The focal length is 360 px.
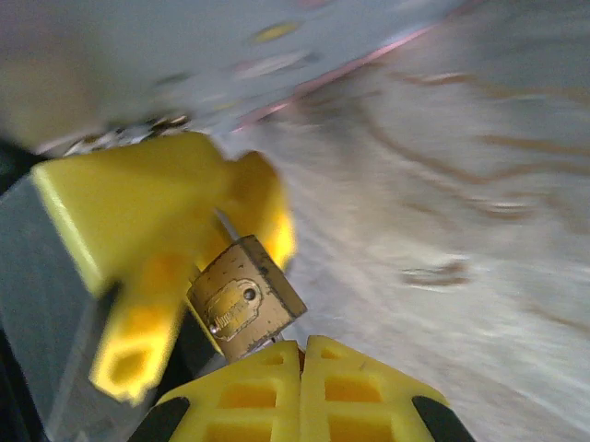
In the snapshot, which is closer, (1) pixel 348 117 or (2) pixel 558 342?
(2) pixel 558 342

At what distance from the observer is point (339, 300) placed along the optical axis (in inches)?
5.58

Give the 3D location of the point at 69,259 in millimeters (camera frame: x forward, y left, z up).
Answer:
(67, 42, -7)

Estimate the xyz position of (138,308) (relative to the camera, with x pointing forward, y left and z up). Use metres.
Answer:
(0.073, 0.032, -0.018)

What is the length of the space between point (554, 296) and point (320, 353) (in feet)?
0.156

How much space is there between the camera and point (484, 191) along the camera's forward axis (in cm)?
6.8

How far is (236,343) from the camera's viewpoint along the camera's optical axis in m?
0.093

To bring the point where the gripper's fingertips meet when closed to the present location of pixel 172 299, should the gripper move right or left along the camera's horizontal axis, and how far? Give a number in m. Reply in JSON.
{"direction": "left", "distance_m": 0.029}

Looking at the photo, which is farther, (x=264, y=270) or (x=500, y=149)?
(x=264, y=270)

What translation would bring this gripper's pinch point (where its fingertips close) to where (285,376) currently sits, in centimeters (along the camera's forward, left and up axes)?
(-2.2, 0.3, 0.4)

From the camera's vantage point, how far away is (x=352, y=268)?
0.407ft

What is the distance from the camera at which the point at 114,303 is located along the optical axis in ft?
0.222

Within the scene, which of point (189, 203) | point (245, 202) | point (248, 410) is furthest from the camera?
point (245, 202)

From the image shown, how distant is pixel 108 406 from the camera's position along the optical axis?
7.9 centimetres

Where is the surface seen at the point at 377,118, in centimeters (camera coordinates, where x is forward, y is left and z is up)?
(8.9, -2.0, 2.6)

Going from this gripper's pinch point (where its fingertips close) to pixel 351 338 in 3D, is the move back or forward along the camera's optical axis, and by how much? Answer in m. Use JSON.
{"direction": "forward", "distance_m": 0.049}

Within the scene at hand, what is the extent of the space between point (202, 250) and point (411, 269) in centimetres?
5.4

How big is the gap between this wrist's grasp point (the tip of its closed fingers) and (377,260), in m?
0.036

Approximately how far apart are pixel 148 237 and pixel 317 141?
0.218 ft

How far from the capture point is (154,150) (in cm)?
8.1

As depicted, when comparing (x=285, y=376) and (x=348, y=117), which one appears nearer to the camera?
(x=285, y=376)

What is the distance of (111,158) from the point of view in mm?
75

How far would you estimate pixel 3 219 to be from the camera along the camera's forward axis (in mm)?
73

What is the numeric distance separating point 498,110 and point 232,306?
0.071 metres

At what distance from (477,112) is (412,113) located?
0.63 inches

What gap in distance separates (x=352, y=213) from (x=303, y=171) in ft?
0.101

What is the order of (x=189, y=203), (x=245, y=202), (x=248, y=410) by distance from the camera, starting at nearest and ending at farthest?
(x=248, y=410) < (x=189, y=203) < (x=245, y=202)
